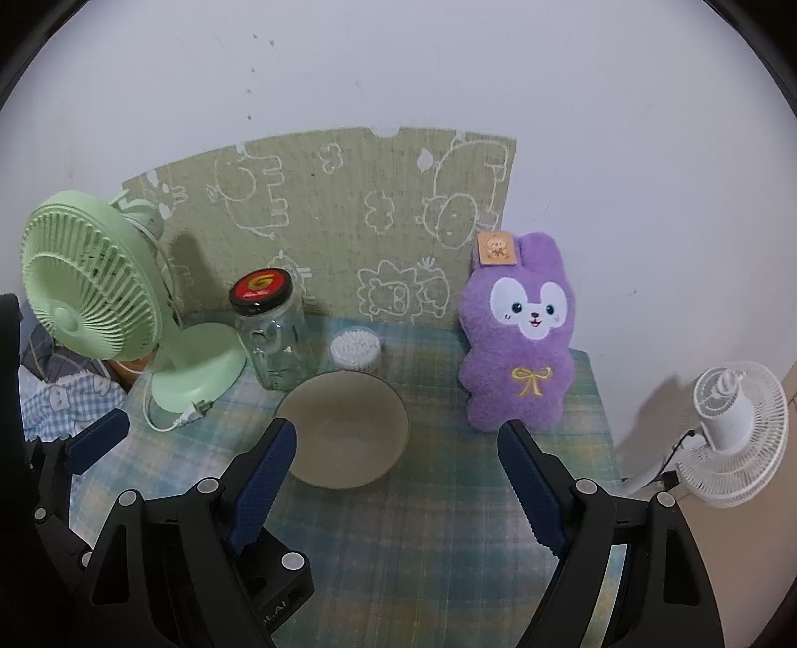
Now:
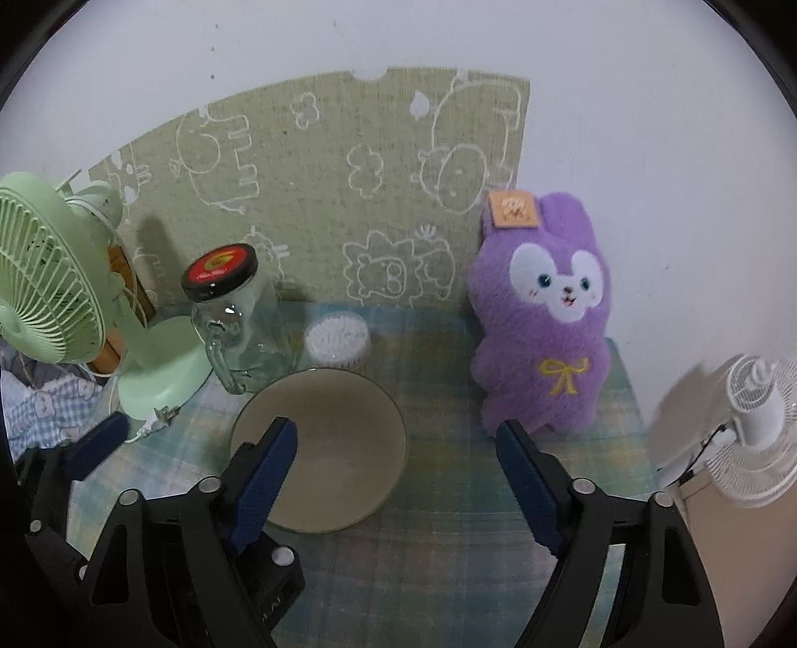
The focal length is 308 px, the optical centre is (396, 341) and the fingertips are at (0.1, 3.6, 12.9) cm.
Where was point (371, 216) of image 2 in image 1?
[382, 248]
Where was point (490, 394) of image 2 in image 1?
[474, 394]
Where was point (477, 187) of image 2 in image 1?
[469, 228]
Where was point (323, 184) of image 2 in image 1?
[343, 220]
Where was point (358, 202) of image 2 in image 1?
[372, 236]
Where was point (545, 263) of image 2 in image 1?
[518, 293]
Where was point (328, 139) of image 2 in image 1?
[349, 183]
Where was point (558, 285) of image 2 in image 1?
[527, 310]
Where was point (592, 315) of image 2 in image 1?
[556, 334]
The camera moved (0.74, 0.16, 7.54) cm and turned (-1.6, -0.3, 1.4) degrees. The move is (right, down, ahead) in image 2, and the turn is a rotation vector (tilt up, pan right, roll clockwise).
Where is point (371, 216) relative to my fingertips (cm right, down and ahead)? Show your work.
In image 1: (382, 248)
Lens distortion: too large to triangulate
Depth by eye ≈ 29.5 cm
Right of the camera ≈ -2.6 cm
Down from the camera ≈ -12.8 cm
From the fingertips = (right, down, depth) - fingertips = (-2.6, -12.8, 29.5) - (0.1, 3.6, 12.9) = (-2.7, -16.4, 16.6) cm
Between the fingers? no
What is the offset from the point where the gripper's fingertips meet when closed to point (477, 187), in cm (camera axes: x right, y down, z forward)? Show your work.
In image 1: (469, 228)
Lens distortion: too large to triangulate
Depth by eye ≈ 26.0 cm
Right of the camera ≈ 7.7 cm
Down from the camera ≈ -14.7 cm
From the fingertips = (right, down, depth) - fingertips = (7.7, -14.7, 26.0) - (0.1, 3.6, 12.9) = (7.6, -18.3, 13.1) cm
Between the fingers? no
